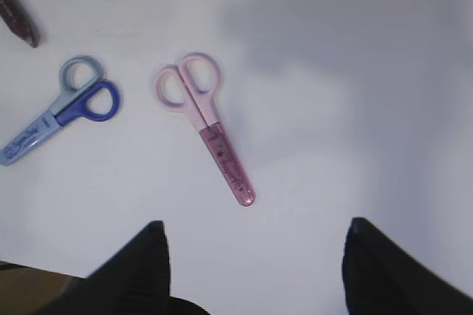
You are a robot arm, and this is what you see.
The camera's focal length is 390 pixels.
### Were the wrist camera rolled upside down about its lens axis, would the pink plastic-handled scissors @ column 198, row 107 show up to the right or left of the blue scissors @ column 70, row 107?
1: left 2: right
1

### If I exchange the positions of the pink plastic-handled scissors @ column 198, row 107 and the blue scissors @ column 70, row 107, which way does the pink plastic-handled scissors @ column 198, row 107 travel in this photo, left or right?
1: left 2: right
1

